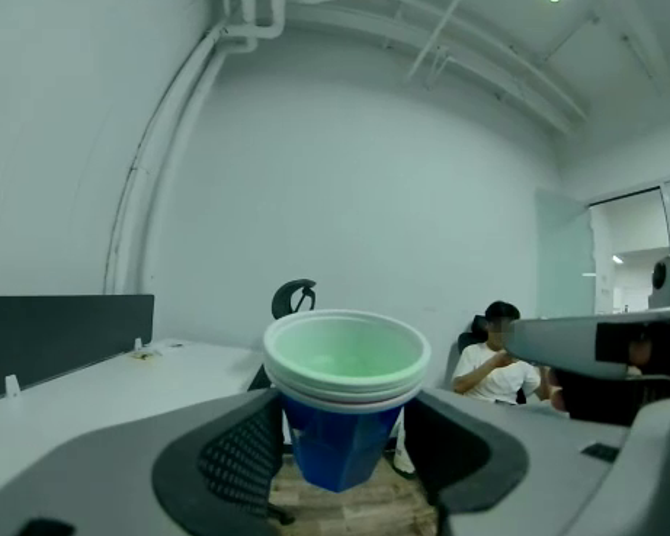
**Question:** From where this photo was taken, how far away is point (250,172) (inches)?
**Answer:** Approx. 48.5 inches

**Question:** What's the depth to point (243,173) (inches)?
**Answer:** Approx. 48.1 inches

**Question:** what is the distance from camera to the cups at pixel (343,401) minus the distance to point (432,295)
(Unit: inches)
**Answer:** Approx. -53.2 inches

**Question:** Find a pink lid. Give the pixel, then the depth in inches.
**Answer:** Not found

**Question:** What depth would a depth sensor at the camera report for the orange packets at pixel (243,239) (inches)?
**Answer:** Orange packets not visible

